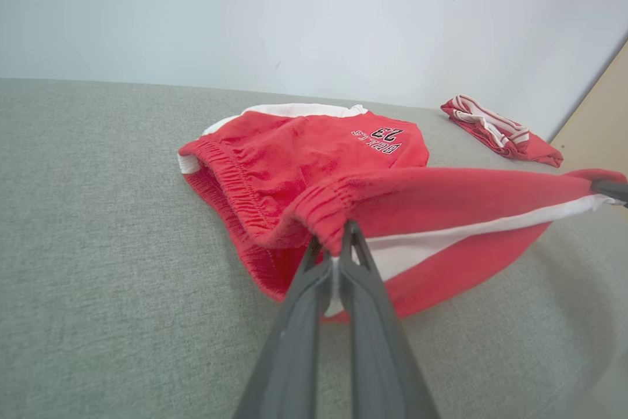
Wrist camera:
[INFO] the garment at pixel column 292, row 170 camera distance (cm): 22.9
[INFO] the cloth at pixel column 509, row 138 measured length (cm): 25.2
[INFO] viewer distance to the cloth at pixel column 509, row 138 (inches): 18.0
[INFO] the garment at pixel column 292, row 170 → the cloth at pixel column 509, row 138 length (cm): 40.9
